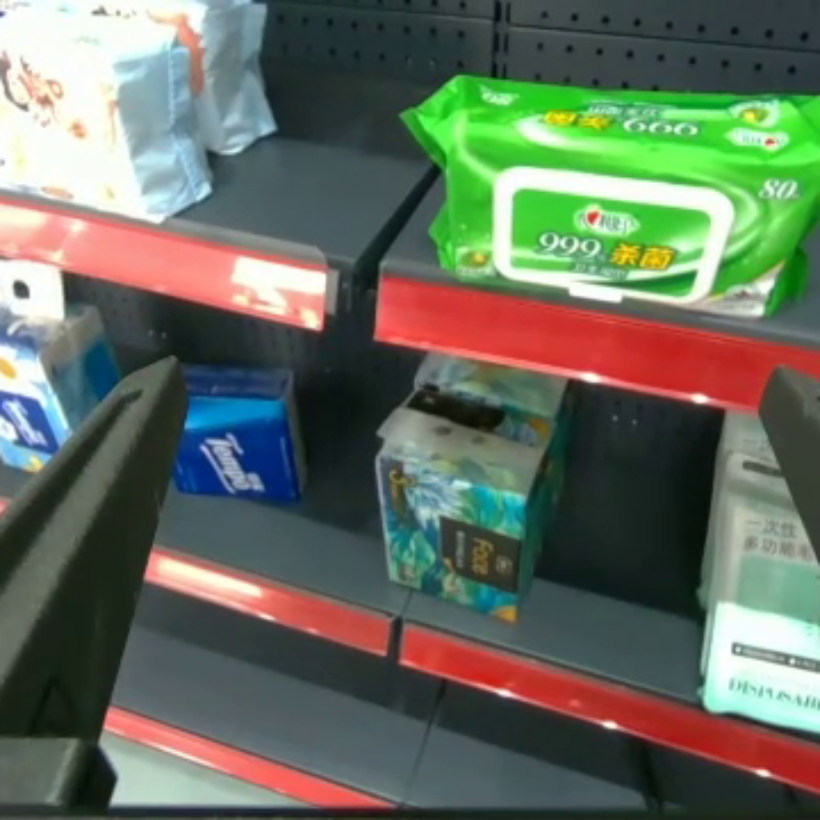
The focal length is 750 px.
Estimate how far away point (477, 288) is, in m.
0.452
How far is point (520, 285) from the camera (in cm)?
44.0
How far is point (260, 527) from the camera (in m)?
0.875
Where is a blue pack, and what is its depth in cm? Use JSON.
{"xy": [238, 456], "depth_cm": 86.0}
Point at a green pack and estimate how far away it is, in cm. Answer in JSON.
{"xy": [634, 194], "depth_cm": 37.5}
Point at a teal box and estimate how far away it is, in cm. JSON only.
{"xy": [1, 342], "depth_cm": 76.8}
